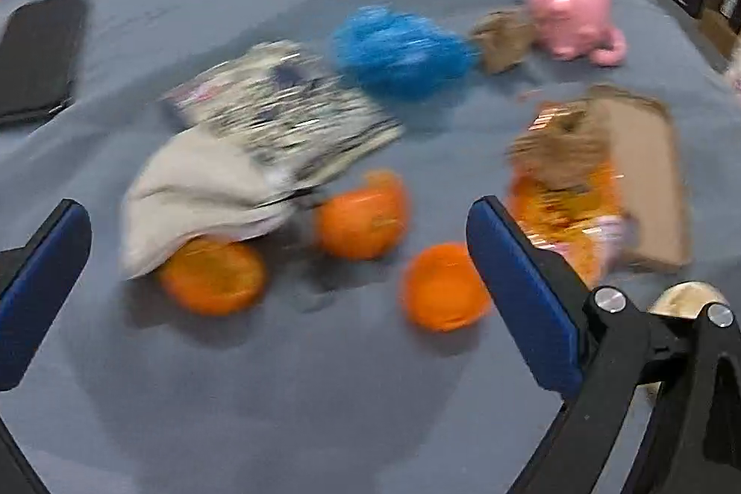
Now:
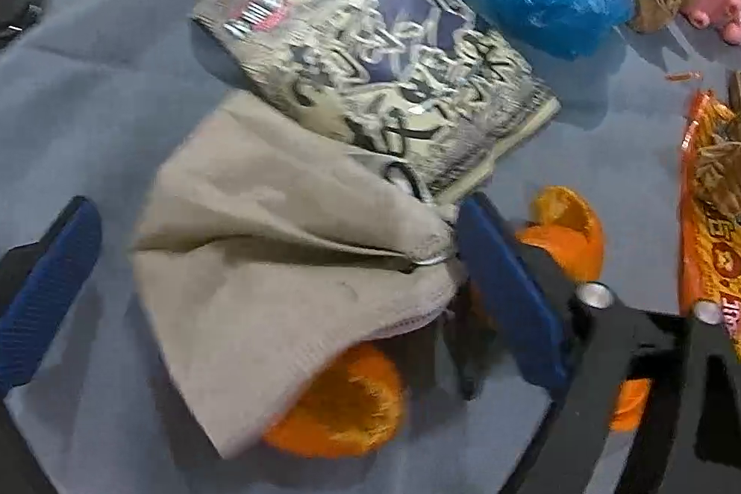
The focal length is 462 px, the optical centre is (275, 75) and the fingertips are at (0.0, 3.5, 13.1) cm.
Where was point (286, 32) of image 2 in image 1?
[217, 100]
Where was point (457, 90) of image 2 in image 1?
[320, 122]
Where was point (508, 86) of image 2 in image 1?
[359, 119]
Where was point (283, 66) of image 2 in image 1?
[212, 117]
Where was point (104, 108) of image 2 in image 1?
[108, 152]
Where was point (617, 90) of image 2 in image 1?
[461, 116]
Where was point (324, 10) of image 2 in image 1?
[241, 86]
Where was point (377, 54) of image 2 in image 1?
[271, 106]
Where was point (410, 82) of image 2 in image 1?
[289, 119]
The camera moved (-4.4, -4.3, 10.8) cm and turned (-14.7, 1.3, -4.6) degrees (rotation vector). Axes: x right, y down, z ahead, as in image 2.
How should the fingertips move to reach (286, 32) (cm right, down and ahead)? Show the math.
Match in image 1: (217, 100)
Lens distortion: small
Without the rotation = (217, 100) rotated by (14.7, -1.3, 4.6) degrees = (208, -25)
Parallax in x = 208 - 286 = -78 px
Pixels from centre = 208 - 275 = -67 px
Depth = (focal length * move right - pixels from centre * move ahead) / parallax = (462 * (-4.4) - (-67) * 10.8) / (-78) = (-2032.8 - (-723.6)) / (-78) = -1309.2 / (-78) = 16.8 cm
Right of the camera = (x - centre x) * depth / focal length = (286 - 275) * 16.8 / 462 = 0.4 cm
Down from the camera = (y - centre y) * depth / focal length = (32 - 75) * 16.8 / 462 = -1.6 cm
Offset = (right, down, depth) - fingertips = (0.4, -1.6, 16.8) - (0.0, 3.5, 13.1) = (0.4, -5.1, 3.7) cm
Would the fingertips close on that exact spot? no
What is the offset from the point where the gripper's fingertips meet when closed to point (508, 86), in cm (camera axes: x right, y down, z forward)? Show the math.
Match in image 1: (359, 119)
Lens distortion: too large to triangulate
Estimated depth: about 15.7 cm
Right of the camera: about 8.7 cm
Down from the camera: about 0.4 cm
Offset = (right, down, depth) - fingertips = (8.7, 0.4, 15.7) - (0.0, 3.5, 13.1) = (8.7, -3.1, 2.6) cm
Would the fingertips close on that exact spot? no
